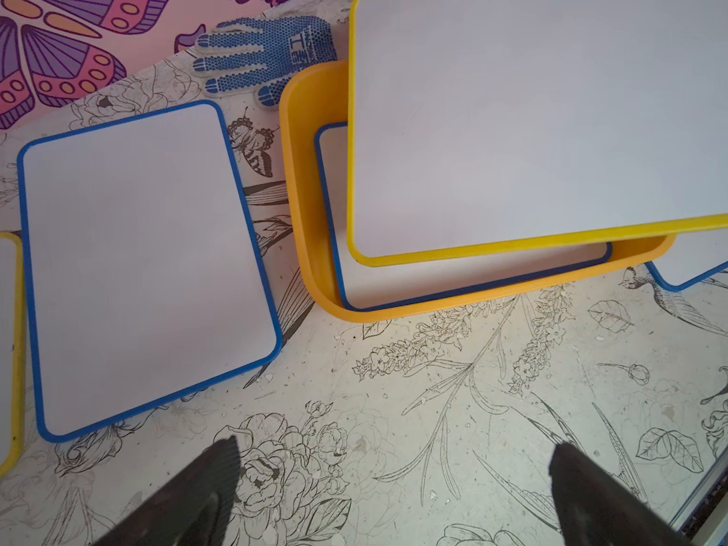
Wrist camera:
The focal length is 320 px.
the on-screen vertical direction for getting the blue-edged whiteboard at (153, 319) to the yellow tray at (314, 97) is up
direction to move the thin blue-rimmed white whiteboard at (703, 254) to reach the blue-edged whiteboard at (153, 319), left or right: left
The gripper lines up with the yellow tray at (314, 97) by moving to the left.
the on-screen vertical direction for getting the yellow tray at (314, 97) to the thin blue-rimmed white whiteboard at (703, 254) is down
